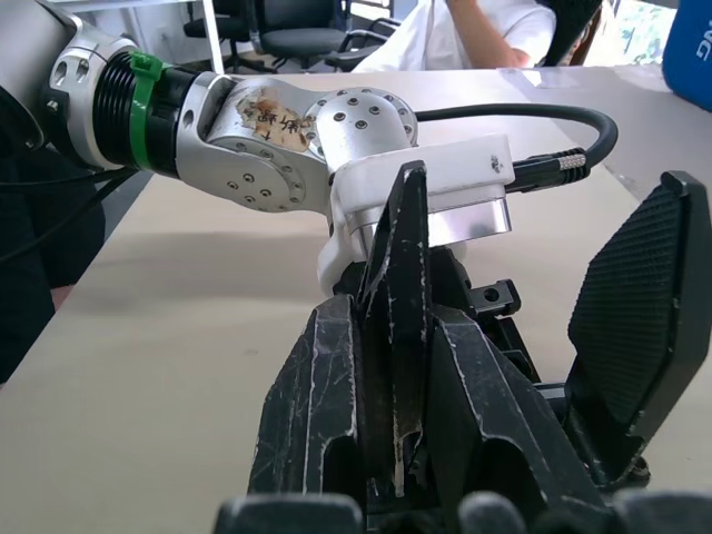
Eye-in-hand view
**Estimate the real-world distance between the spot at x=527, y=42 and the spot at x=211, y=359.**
The segment joining the spot at x=527, y=42 and the spot at x=211, y=359 has a length of 111.6 cm.

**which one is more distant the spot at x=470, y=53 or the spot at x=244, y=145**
Of the spot at x=470, y=53 and the spot at x=244, y=145, the more remote from the camera is the spot at x=470, y=53.

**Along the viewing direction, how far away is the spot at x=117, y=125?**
From the lens, the spot at x=117, y=125 is about 19.4 cm away.

